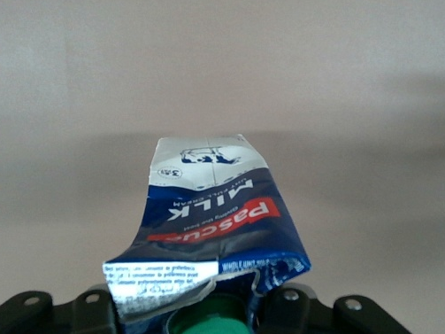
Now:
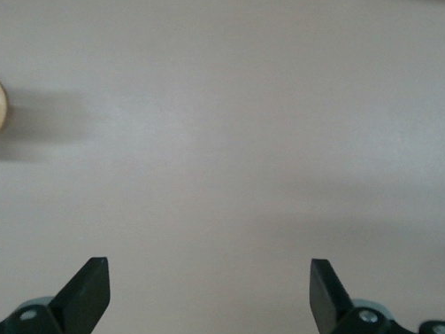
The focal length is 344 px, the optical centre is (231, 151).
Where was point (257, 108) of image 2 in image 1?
out of view
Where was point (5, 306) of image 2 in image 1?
out of view
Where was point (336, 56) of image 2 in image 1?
out of view
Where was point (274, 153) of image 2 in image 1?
[81, 45]
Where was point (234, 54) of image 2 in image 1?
out of view
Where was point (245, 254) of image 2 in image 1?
[63, 180]
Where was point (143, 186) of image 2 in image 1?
out of view
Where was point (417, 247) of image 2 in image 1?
[278, 154]
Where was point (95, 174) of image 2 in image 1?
out of view
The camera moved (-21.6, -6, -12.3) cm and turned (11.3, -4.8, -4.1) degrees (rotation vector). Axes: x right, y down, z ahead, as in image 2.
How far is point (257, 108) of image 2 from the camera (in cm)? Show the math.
Same point in image 1: out of view, so can't triangulate
Depth ≈ 58.0 cm
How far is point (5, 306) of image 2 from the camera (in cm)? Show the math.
Same point in image 1: out of view, so can't triangulate
Depth ≈ 58.2 cm
